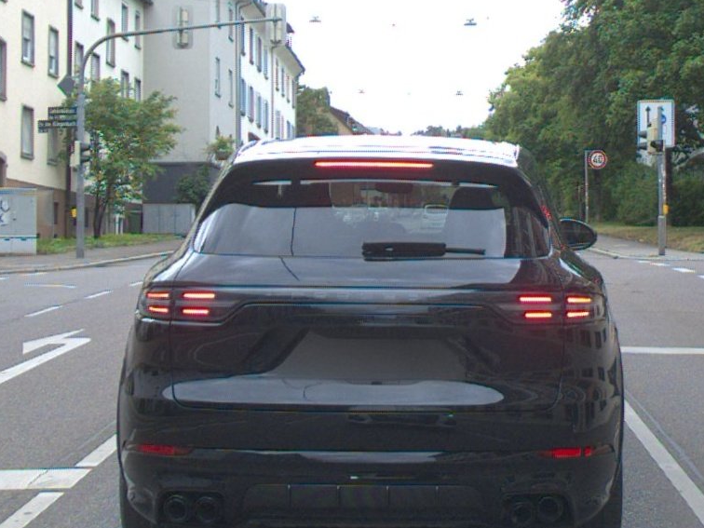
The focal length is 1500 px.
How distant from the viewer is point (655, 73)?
142 ft

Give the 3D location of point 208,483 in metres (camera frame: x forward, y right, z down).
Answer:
(5.42, -0.50, 0.73)

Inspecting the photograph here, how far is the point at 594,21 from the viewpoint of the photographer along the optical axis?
173 ft

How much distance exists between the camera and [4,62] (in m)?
47.2

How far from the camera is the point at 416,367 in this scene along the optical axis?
5277 millimetres

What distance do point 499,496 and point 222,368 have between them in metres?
1.08

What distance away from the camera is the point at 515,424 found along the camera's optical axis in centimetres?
536

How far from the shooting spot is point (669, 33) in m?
43.0

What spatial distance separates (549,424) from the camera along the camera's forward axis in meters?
5.31

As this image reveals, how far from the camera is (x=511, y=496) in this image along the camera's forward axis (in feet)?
17.6

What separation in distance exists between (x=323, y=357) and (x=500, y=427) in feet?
2.20

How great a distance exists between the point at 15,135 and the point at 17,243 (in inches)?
373

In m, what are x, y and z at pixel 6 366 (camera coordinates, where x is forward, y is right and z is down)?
(13.00, -2.88, 0.81)

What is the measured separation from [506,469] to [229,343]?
3.51 feet

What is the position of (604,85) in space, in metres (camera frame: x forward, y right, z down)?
(50.88, 8.66, -5.83)

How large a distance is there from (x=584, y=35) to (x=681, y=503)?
49007 mm

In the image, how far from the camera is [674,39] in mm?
42813

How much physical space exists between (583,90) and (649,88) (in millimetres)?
11732
